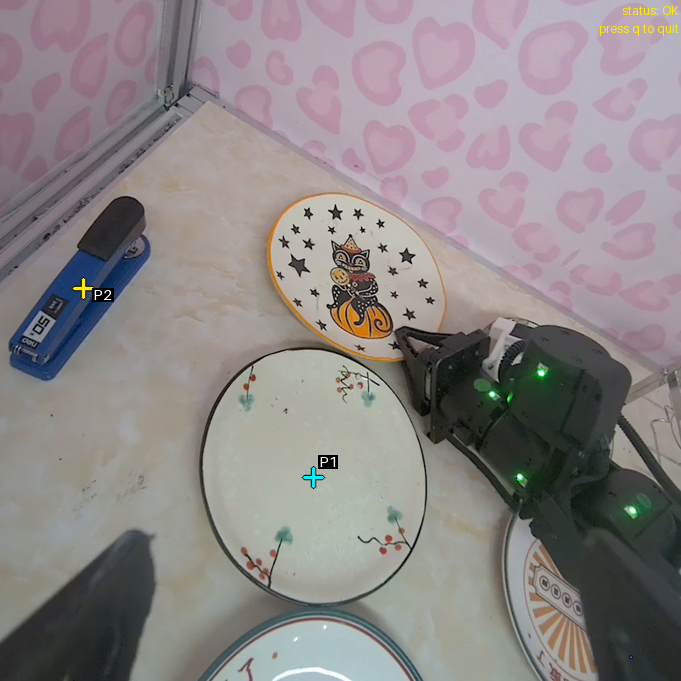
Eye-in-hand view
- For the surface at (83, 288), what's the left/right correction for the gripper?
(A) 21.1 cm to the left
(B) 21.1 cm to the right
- (A) 21.1 cm to the left
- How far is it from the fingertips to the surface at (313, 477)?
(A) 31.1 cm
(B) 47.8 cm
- (A) 31.1 cm
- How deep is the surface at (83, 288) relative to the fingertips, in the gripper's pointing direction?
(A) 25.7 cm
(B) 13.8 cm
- (A) 25.7 cm
